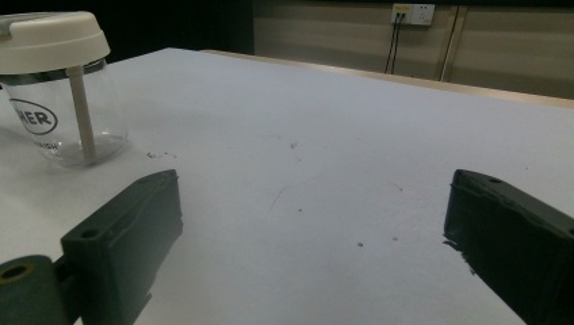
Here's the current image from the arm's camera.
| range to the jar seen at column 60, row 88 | 0.217 meters |
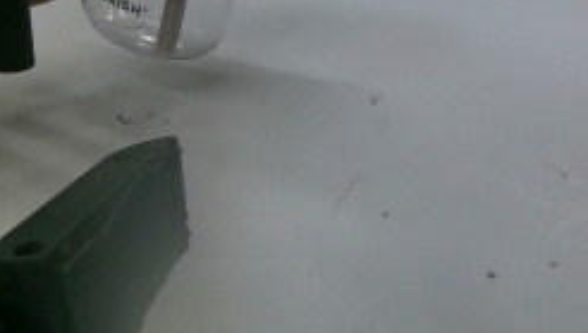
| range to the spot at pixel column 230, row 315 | 0.173 meters |
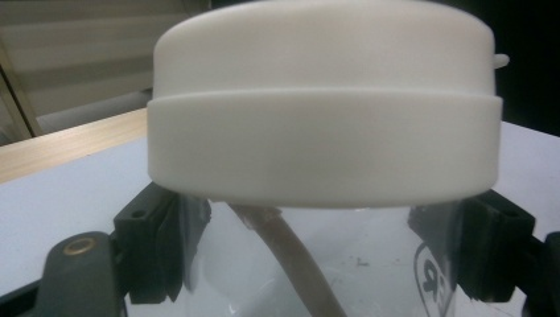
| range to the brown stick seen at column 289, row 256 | 0.059 meters |
